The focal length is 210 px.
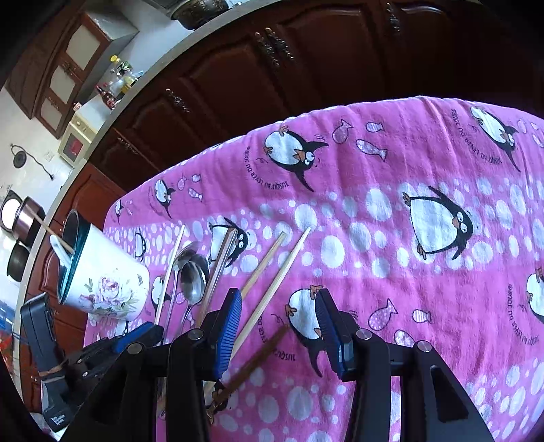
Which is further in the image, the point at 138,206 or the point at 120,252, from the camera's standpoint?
the point at 138,206

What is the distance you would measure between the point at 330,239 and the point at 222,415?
6.60 inches

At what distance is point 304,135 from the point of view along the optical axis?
0.158 meters

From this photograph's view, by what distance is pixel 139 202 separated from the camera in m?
0.291

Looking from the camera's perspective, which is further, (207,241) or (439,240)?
(207,241)

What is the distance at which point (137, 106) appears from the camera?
0.610m

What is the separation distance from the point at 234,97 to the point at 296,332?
2.589 ft

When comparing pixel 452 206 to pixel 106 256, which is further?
pixel 106 256

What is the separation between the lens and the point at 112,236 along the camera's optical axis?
0.344 meters

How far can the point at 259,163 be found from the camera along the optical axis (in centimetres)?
18.1

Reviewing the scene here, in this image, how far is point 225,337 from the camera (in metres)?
0.081

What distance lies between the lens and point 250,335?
149mm

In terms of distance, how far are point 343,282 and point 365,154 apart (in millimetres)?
96

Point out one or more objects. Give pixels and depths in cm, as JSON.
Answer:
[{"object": "dark brown stick-like utensil", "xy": [251, 364], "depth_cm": 13.7}]

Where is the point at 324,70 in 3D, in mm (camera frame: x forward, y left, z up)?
(511, -168, 572)

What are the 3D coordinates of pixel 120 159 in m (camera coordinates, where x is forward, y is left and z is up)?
(0.854, 0.842, 0.451)

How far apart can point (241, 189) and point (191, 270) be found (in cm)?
9.2

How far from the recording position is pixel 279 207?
181mm
